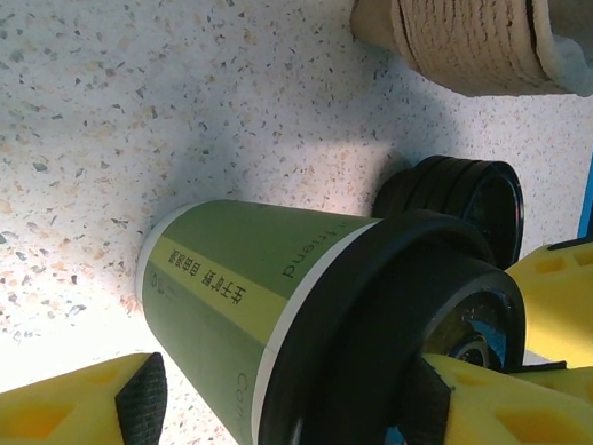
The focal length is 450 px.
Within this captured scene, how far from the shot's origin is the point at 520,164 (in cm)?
39.2

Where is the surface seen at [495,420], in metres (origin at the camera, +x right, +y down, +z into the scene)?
(0.029, 0.029, 0.066)

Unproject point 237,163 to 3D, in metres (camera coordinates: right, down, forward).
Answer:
(-0.026, -0.026, 0.196)

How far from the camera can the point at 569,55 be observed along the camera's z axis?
172mm

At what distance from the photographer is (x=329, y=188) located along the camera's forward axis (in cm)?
23.9

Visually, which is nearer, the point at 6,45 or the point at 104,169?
the point at 6,45

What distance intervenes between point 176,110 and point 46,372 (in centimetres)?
10.9

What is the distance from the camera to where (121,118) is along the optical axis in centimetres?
15.9

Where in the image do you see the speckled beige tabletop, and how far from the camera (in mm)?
(81, 77), 147 mm

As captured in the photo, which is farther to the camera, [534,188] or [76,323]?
[534,188]

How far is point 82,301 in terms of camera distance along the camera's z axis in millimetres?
163

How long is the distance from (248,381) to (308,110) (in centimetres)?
14.9

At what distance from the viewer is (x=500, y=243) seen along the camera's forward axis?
0.912ft

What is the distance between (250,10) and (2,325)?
0.501 ft

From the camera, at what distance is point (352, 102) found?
237 mm

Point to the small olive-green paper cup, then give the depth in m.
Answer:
(230, 294), 0.117 m

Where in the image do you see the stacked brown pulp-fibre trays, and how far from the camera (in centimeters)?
[471,8], 16.0 centimeters

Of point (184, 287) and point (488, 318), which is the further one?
point (184, 287)

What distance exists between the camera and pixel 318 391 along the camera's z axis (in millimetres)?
88

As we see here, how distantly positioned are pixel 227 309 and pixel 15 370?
0.093m
